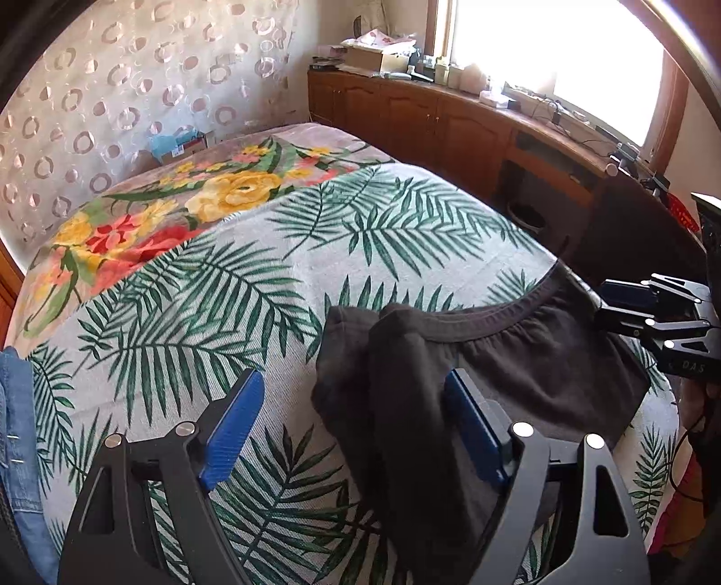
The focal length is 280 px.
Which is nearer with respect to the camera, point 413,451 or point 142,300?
point 413,451

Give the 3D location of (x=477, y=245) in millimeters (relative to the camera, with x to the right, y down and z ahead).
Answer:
(107, -51, 221)

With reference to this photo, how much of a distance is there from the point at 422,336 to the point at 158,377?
0.16 metres

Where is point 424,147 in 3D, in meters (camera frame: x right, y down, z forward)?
(0.342, -0.764, 1.179)

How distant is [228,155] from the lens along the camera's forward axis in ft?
2.79

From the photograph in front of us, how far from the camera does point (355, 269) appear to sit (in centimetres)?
19.8

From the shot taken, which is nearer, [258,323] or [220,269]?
[258,323]

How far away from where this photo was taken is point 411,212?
0.800 feet

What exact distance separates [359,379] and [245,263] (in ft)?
0.41

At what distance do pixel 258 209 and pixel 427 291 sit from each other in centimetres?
16.9

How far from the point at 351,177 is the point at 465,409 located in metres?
0.26

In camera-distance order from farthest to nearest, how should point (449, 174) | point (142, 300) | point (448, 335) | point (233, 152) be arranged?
point (449, 174)
point (233, 152)
point (142, 300)
point (448, 335)

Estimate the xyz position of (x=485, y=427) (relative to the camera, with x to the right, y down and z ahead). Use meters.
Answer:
(0.041, 0.038, 0.074)

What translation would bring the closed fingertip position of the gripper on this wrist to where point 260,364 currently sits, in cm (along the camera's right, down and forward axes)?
(-5.3, 0.0, 2.0)

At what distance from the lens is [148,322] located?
0.531 feet

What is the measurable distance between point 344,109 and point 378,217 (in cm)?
161.3

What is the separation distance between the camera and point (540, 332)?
15.3cm

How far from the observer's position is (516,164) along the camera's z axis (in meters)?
0.90

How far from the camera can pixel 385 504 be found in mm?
106

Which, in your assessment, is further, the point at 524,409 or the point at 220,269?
the point at 220,269

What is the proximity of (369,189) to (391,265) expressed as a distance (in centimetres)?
10.9

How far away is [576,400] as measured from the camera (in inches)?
4.83

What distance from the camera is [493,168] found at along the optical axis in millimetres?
983

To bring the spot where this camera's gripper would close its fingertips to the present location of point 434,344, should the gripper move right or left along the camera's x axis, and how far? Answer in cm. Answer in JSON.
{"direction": "right", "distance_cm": 4.3}

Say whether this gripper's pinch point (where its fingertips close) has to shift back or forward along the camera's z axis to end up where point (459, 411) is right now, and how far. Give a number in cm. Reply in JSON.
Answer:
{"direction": "back", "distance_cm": 3.7}

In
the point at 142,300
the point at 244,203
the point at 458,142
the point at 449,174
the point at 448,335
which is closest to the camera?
the point at 448,335

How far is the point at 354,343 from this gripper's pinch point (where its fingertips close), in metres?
0.02
